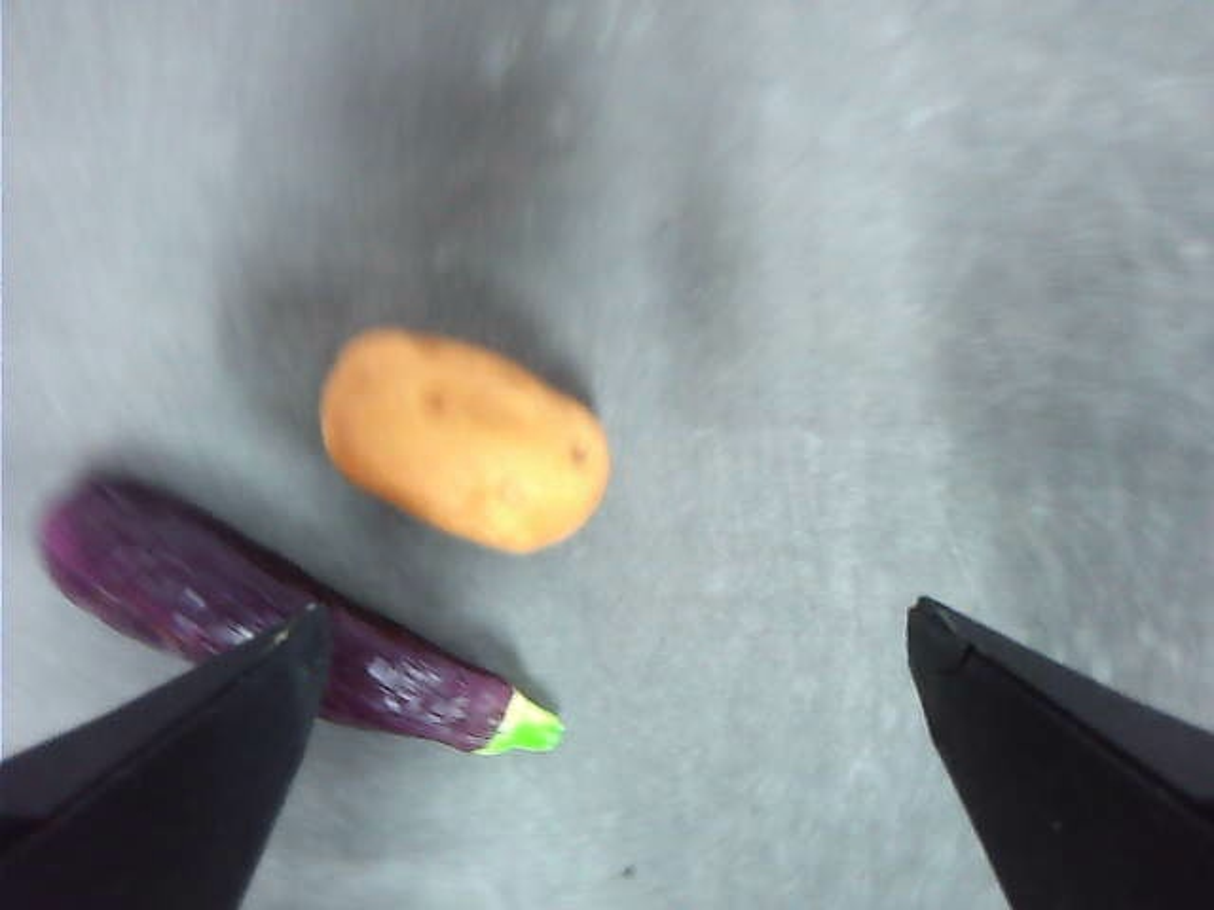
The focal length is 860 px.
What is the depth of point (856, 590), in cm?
34.4
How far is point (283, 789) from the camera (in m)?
0.117
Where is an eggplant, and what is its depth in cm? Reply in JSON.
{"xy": [133, 554], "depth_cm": 24.8}
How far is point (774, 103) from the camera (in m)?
0.362
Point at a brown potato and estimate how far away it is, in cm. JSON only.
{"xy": [437, 421], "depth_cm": 25.6}
